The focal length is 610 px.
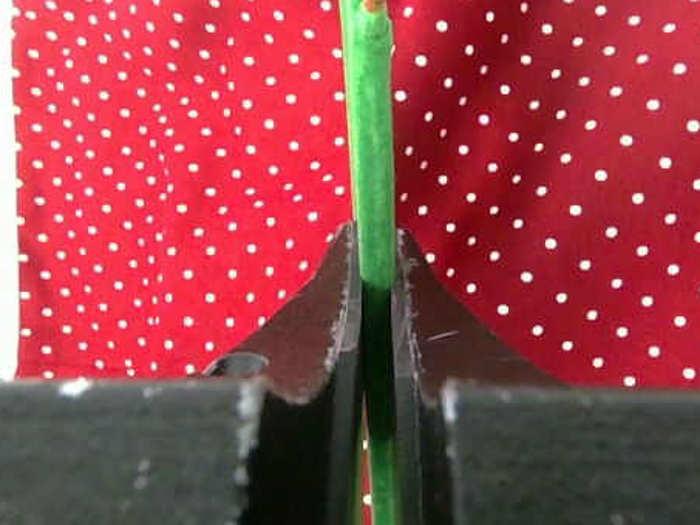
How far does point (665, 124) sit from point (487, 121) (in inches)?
2.46

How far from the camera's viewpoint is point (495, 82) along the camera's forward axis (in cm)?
22.2

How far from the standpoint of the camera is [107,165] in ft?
0.92

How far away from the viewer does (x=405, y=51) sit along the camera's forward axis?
0.22 m

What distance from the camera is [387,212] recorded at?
0.11 meters

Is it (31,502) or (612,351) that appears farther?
(612,351)

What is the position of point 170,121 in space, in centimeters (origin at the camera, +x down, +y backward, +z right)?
(-6.5, -27.0, -8.1)

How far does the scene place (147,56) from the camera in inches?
10.55

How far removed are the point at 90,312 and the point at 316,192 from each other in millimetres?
129

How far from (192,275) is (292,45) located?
0.11m

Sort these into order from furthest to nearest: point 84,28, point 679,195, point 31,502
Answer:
point 84,28
point 679,195
point 31,502

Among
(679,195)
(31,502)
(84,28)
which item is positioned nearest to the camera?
(31,502)

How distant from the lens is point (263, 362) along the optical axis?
0.08m

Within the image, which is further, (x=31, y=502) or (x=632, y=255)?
(x=632, y=255)

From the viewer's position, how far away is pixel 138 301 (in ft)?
0.93

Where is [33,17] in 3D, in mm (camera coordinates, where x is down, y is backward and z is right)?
(-115, -279, -148)

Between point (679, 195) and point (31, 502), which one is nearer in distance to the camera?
point (31, 502)

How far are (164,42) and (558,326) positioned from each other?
205mm

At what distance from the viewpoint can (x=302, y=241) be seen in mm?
250

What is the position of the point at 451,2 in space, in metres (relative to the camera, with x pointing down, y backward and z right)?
(-0.098, -0.218, 0.038)

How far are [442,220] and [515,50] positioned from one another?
0.07 meters

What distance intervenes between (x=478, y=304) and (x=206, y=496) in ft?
0.66

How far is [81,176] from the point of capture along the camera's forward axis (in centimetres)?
28.5
